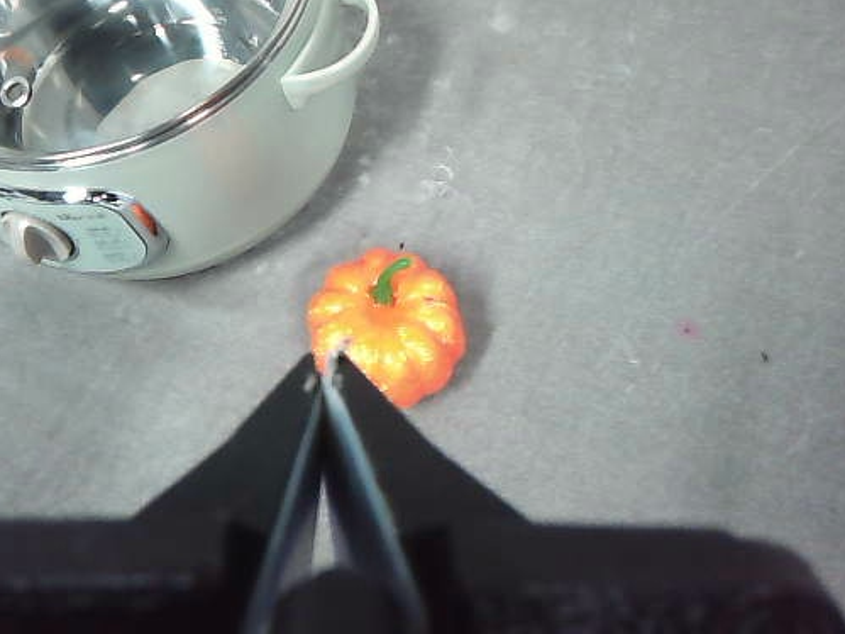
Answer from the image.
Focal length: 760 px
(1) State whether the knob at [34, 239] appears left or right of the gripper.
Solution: Left.
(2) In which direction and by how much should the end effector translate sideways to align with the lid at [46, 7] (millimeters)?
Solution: Left 181 millimeters.
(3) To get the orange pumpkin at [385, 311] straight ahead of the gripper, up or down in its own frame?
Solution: Down.
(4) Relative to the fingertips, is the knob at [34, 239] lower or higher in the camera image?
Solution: Higher.
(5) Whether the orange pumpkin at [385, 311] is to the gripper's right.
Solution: Yes.
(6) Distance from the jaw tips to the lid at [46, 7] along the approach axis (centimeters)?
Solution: Approx. 40.4 centimeters.
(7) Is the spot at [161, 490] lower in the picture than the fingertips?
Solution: Yes.
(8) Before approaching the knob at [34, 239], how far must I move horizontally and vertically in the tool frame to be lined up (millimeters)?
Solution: Left 150 millimeters, down 79 millimeters.
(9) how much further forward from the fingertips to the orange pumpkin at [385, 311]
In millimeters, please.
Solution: Approx. 224 millimeters.
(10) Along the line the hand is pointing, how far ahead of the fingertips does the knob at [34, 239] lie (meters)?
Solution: Approx. 0.252 meters.
